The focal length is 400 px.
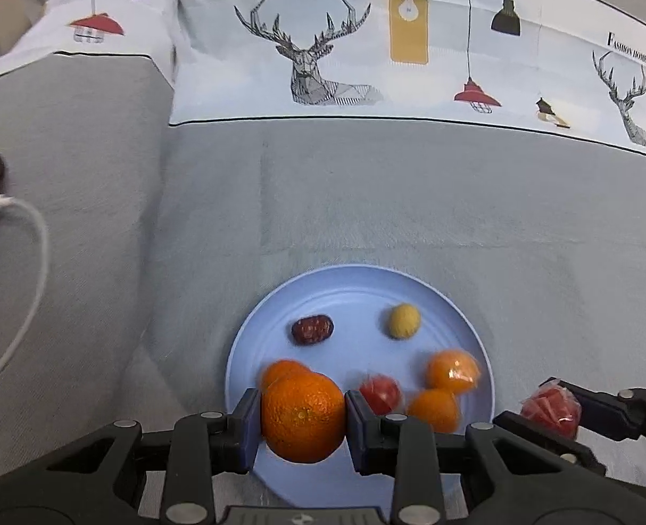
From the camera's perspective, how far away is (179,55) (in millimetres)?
478

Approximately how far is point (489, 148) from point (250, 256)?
1.120 feet

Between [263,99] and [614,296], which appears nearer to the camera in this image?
[614,296]

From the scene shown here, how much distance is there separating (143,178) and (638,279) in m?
0.540

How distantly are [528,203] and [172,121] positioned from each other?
1.458 ft

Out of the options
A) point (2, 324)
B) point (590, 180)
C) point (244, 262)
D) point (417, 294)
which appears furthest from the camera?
point (590, 180)

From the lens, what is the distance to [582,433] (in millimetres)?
269

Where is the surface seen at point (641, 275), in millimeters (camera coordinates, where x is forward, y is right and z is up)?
(375, 398, -4)

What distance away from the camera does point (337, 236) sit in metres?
0.374

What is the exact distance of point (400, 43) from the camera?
0.522m

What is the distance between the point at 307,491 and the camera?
0.235m

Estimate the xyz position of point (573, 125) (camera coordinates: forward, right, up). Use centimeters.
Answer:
(53.8, 41.9, 24.0)

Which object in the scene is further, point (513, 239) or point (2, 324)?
point (513, 239)

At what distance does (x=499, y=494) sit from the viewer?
0.059 meters

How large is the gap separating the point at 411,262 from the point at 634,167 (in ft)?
1.625

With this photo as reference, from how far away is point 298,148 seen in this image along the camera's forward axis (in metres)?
0.442

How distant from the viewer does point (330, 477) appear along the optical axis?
244 mm

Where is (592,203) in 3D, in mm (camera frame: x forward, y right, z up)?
(438, 361, 89)

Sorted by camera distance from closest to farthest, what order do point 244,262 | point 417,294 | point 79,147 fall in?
1. point 79,147
2. point 417,294
3. point 244,262

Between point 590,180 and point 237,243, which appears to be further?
point 590,180

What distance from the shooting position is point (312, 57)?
517 millimetres

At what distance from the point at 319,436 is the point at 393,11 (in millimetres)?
582

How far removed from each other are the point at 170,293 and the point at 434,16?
1.754ft
